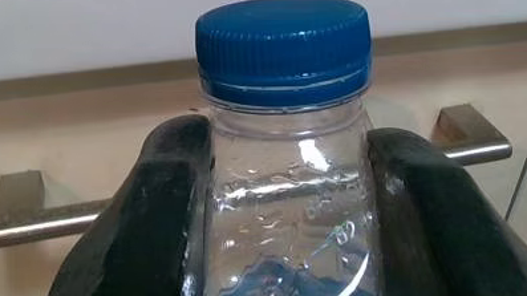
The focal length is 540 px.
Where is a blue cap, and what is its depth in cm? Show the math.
Position in the image: (284, 48)
Edge pixels: (197, 53), (369, 53)
Apparent size = 369 - 197 = 172 px
Physical size ≈ 2.8 cm
Depth = focal length × physical size / apparent size = 540 × 2.8 / 172 = 8.8 cm
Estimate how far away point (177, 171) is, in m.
0.079
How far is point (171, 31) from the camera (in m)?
0.162
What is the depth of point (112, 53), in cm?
16.0
